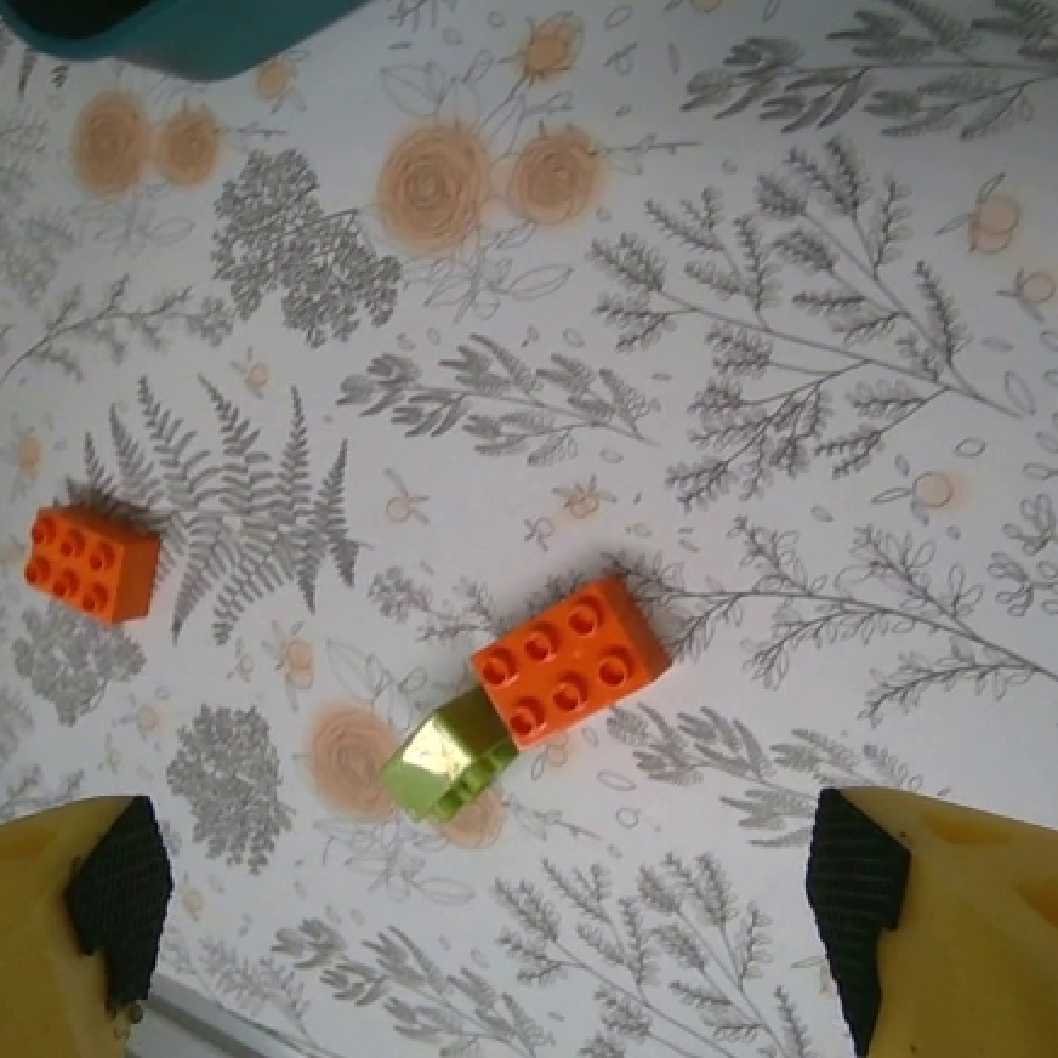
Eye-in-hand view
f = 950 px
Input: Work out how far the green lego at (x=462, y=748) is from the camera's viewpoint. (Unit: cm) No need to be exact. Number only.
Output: 27
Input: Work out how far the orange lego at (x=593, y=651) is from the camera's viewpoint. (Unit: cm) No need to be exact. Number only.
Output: 27
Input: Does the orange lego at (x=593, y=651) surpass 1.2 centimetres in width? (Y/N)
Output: Y
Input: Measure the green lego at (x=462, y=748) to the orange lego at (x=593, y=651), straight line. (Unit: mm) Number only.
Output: 48
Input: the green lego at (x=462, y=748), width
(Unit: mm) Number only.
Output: 25
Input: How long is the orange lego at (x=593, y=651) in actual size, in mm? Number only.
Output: 51
